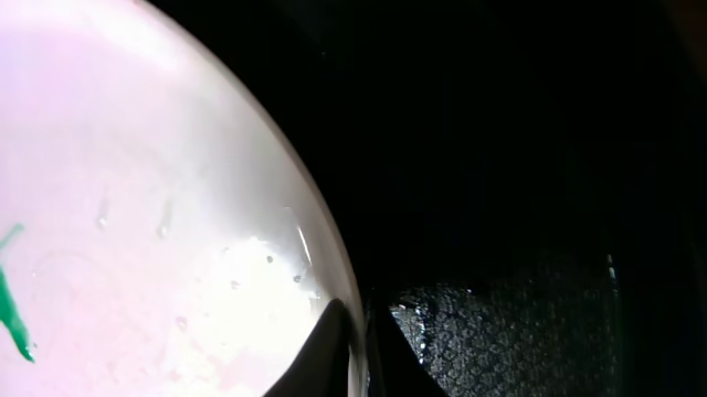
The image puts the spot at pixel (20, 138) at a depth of 106 mm.
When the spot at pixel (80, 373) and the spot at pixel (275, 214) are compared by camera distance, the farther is the spot at pixel (80, 373).
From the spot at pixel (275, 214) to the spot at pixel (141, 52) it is 55 mm.
